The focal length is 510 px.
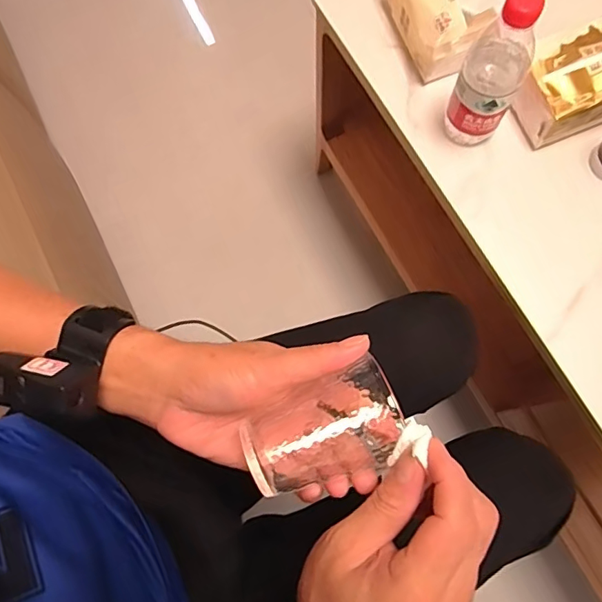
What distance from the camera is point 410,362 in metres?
0.473

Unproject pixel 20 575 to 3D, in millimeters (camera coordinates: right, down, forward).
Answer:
(-171, 168, 293)

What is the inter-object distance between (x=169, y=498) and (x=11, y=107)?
697 millimetres

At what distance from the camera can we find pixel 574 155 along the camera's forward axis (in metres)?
0.602

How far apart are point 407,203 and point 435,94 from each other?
0.315m

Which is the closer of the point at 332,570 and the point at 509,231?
the point at 332,570

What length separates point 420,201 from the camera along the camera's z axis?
92.6 centimetres

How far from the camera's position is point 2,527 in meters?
0.301

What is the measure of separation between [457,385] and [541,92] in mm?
323

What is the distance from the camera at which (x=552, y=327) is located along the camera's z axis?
0.551 metres

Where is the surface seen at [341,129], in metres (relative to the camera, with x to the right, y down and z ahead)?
(0.071, -0.301, 0.921)

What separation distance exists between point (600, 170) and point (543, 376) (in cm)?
30.7

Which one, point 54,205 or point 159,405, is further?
point 54,205

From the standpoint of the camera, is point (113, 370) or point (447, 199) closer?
point (113, 370)

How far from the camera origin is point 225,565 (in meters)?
0.416

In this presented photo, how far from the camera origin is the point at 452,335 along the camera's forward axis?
1.512ft

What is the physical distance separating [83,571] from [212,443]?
0.416 ft

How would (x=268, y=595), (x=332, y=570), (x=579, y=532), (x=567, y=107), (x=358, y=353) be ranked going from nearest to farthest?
(x=332, y=570)
(x=358, y=353)
(x=268, y=595)
(x=567, y=107)
(x=579, y=532)

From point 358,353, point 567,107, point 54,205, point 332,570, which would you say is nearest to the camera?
point 332,570

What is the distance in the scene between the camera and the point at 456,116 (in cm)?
57.5

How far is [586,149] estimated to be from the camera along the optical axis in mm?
601

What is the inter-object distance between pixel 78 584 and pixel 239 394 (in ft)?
0.563

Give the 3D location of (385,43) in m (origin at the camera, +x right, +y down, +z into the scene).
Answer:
(0.105, -0.320, 0.656)
